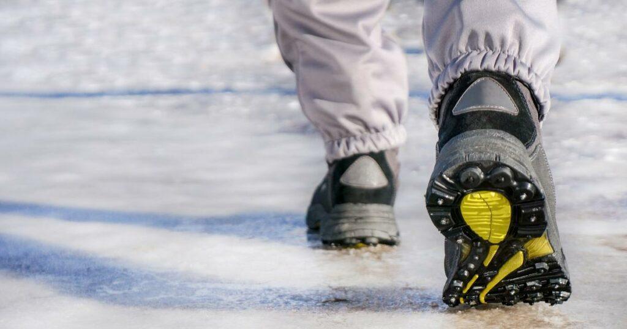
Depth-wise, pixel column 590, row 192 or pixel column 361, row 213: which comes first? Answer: The nearer one is pixel column 361, row 213.
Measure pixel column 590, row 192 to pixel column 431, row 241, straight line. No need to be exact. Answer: Roughly 1 foot in a straight line.
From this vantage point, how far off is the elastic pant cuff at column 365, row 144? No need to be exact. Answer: Close to 5 feet.
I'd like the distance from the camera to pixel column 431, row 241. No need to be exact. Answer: The depth is 5 feet.
